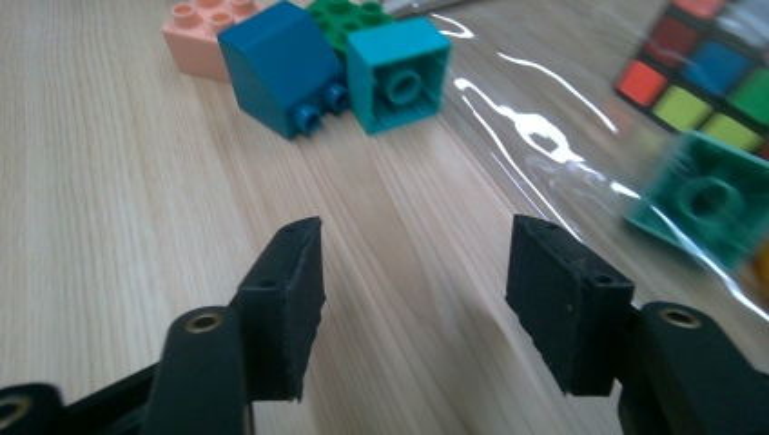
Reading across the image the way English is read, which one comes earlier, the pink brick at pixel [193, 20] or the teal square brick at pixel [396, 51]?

the pink brick

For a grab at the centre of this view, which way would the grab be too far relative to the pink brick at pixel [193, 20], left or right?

right

